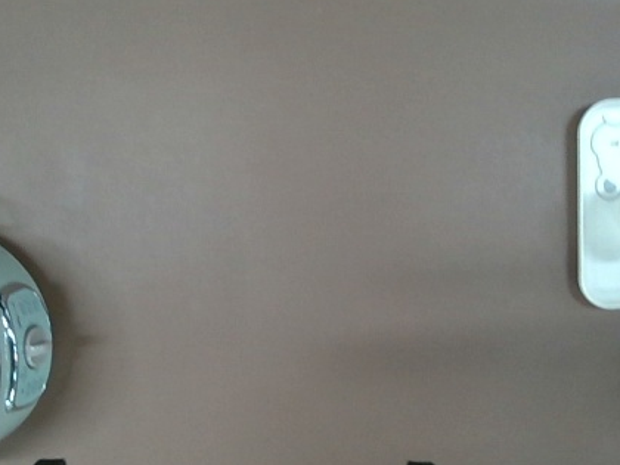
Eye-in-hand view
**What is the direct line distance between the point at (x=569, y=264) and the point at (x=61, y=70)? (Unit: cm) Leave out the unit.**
59.2

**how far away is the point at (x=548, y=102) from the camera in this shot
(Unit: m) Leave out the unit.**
0.643

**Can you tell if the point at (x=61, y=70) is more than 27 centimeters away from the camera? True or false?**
True

